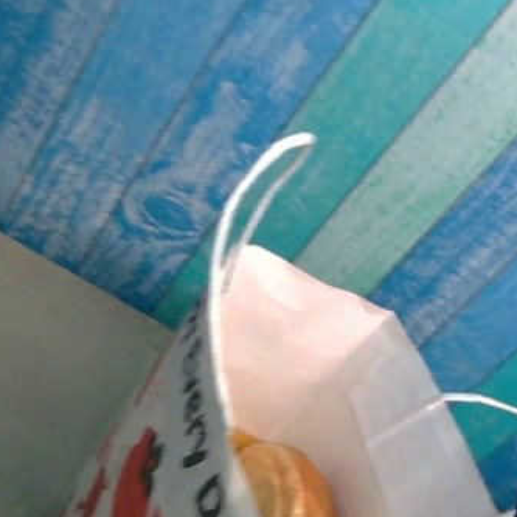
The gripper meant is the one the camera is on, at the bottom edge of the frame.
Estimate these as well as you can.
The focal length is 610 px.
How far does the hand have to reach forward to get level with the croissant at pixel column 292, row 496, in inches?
Around 6.6 inches forward.

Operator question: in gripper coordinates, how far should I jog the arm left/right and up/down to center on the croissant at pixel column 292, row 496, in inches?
It's 1.1 inches right and 6.8 inches down.

